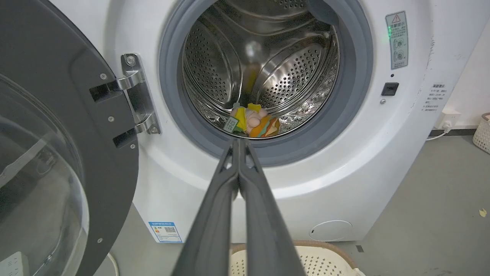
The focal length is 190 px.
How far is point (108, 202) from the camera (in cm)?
28.2
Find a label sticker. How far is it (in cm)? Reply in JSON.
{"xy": [395, 19], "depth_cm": 24.5}
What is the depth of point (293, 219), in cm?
46.4
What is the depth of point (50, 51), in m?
0.187
